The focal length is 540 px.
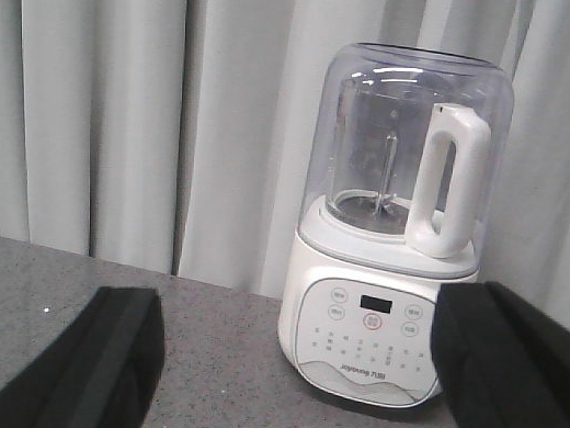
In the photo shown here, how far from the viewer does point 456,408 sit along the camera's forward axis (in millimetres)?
95

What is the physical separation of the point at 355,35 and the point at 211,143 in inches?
9.10

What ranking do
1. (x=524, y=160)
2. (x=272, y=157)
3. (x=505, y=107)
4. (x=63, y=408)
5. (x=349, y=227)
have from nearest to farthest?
(x=63, y=408)
(x=505, y=107)
(x=349, y=227)
(x=524, y=160)
(x=272, y=157)

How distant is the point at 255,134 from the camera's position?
0.714 metres

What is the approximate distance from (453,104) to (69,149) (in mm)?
528

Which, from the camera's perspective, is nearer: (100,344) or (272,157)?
(100,344)

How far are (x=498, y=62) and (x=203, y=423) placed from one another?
52.6cm

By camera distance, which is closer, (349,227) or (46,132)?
(349,227)

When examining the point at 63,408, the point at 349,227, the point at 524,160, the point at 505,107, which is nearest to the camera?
the point at 63,408

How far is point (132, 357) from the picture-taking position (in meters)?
0.091

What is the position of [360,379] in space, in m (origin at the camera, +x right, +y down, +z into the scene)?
(0.076, 0.165, 0.558)

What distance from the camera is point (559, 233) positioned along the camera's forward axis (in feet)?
2.211

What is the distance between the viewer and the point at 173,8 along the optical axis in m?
0.672

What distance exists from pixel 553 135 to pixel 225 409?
0.481 m

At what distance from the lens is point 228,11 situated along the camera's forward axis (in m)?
0.650

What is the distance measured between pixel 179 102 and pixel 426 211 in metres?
0.361

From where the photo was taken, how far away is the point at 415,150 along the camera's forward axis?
1.783 ft

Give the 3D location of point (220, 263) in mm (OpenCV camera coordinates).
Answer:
(-90, 70, 775)

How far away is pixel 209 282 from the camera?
0.787 metres

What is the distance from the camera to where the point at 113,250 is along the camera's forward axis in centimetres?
82.3

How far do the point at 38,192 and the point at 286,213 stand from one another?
36.7cm

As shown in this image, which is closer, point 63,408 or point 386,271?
point 63,408

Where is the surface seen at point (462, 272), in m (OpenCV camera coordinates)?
(0.172, 0.057, 0.530)
